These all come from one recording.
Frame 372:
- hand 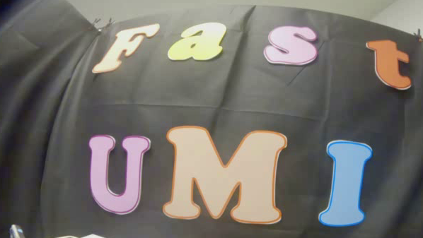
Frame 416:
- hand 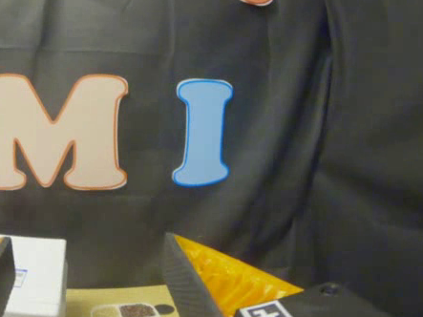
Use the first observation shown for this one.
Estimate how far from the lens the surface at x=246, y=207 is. 620mm
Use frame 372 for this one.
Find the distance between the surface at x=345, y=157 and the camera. 596mm
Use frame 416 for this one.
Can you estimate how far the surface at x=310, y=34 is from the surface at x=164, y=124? 562mm
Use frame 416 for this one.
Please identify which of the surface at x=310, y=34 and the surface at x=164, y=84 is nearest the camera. The surface at x=164, y=84
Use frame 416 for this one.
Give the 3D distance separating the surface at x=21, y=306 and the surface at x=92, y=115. 522mm
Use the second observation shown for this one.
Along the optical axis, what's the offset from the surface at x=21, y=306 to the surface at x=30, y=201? 357mm
